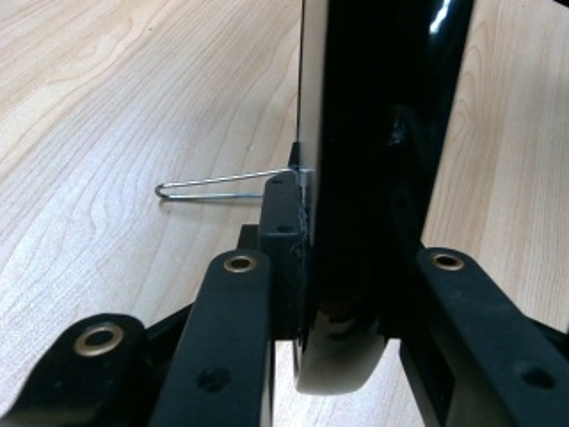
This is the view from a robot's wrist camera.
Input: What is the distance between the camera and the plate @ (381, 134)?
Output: 6.0cm.
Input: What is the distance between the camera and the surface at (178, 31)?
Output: 26.7cm.
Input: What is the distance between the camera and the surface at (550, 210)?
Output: 25.6cm.
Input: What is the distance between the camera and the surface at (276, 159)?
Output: 23.2cm.
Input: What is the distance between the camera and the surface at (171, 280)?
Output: 18.7cm.
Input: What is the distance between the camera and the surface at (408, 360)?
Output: 7.9cm.
